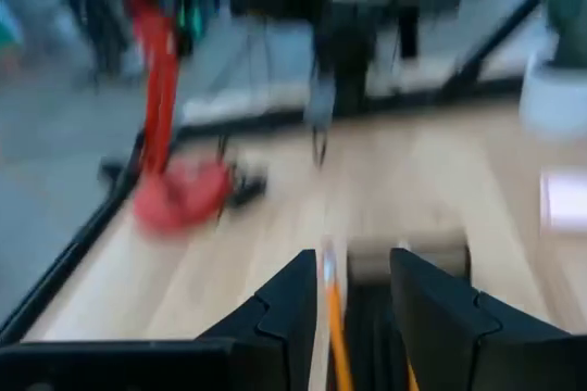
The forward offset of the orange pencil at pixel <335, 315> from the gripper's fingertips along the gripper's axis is 15.3 centimeters.
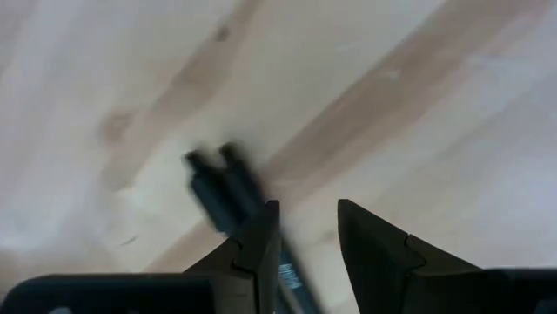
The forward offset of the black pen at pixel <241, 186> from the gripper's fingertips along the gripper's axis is 0.8 centimeters.
